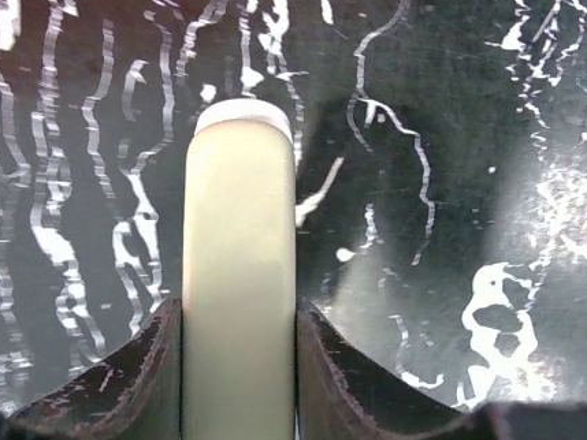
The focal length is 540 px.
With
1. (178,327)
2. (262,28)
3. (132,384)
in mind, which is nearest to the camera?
(132,384)

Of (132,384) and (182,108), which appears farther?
(182,108)

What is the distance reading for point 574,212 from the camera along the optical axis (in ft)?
0.630

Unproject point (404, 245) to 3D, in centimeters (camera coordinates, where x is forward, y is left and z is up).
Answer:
(21.3, -4.3, -1.0)

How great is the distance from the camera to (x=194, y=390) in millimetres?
130

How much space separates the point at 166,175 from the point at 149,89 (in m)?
0.040

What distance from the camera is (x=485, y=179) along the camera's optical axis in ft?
0.656

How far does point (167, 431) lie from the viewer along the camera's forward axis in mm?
106

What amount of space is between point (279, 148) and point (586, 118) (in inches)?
4.56

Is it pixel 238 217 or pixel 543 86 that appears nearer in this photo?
pixel 238 217

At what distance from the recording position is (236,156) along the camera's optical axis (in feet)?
0.424

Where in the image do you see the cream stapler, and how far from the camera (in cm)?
[238, 187], 12.9 cm

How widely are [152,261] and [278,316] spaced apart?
0.465ft

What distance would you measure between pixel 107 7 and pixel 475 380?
0.226 m

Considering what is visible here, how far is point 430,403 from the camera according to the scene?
7.9cm

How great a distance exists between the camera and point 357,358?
100 millimetres

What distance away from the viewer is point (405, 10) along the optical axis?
0.658 feet

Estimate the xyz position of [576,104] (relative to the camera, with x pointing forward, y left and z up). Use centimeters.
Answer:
(18.7, -9.3, 3.8)
